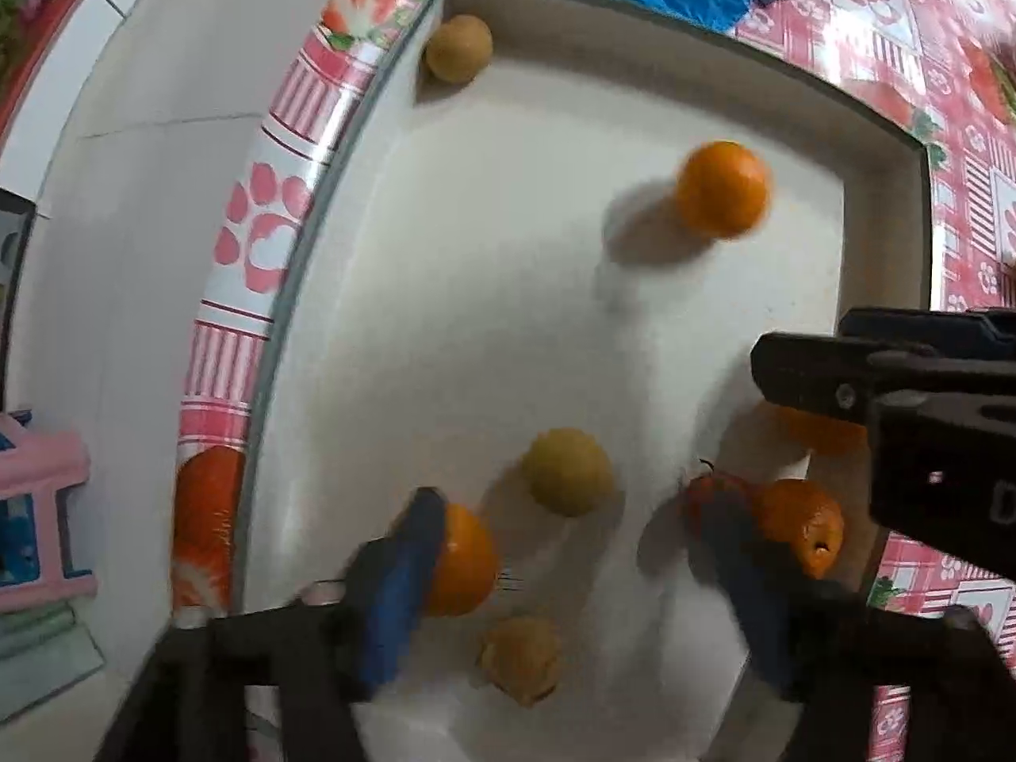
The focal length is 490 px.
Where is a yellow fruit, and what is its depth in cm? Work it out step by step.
Pixel: (570, 471)
Endpoints: (552, 429), (581, 515)
Size in the image = √((581 − 552)² + (515 − 429)²) = 91 px
Actual size ≈ 2.7 cm
Depth = focal length × actual size ÷ size in the image = 490 × 2.7 ÷ 91 = 14.5 cm
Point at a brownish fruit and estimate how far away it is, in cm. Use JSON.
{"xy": [521, 656], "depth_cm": 13.3}
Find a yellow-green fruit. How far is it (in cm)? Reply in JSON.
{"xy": [458, 46], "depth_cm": 14.3}
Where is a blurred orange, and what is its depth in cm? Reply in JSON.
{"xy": [722, 188], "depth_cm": 13.7}
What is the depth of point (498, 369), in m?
0.160
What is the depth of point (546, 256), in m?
0.163
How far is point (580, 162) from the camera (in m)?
0.167
